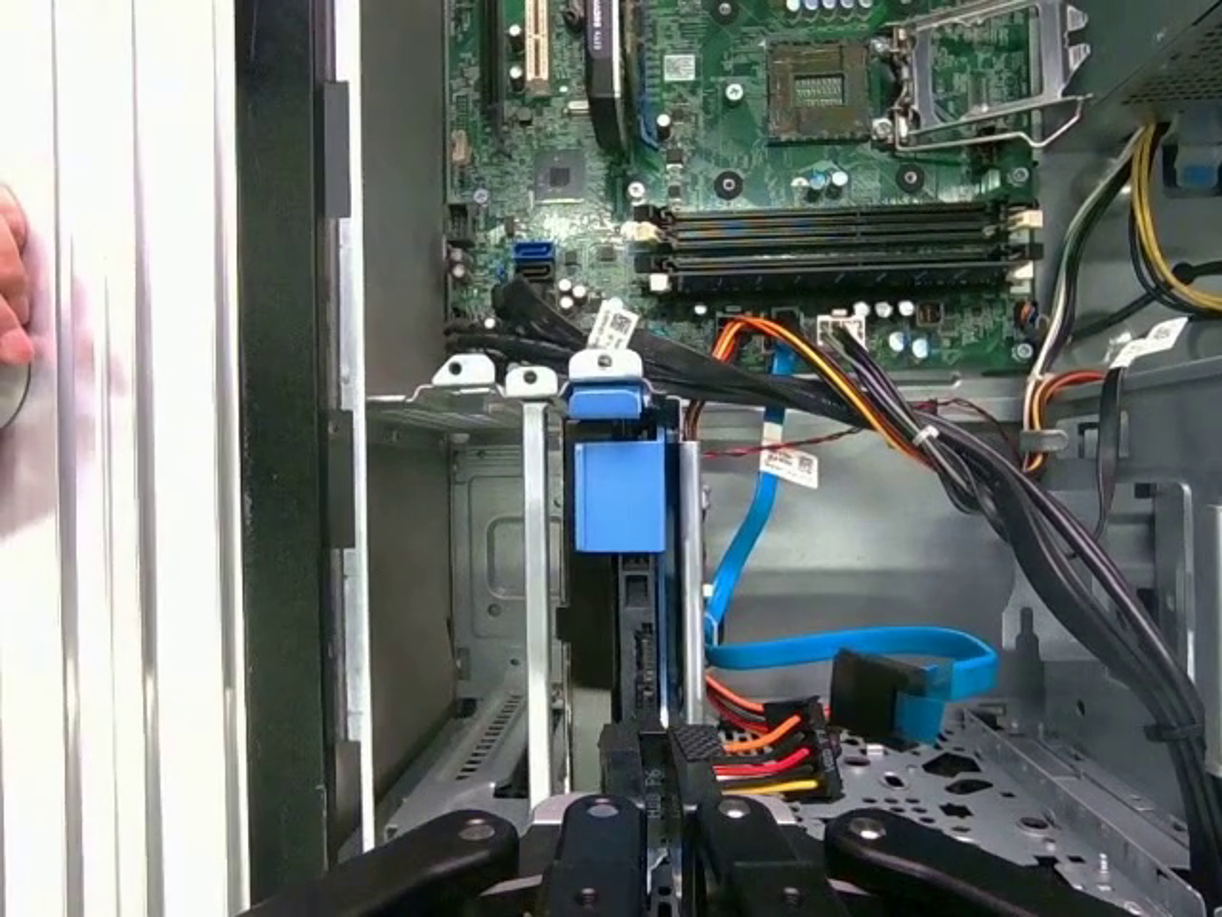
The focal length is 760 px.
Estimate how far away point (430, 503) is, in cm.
30.4
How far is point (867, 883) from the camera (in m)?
0.102
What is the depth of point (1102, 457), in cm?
24.2
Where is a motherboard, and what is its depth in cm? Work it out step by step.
Pixel: (690, 161)
Edge pixels: (449, 186), (1035, 186)
Size in the image = 1035 - 449 = 586 px
True size: about 24.4 cm
Distance = focal length * true size / size in the image = 760 * 24.4 / 586 = 31.6 cm
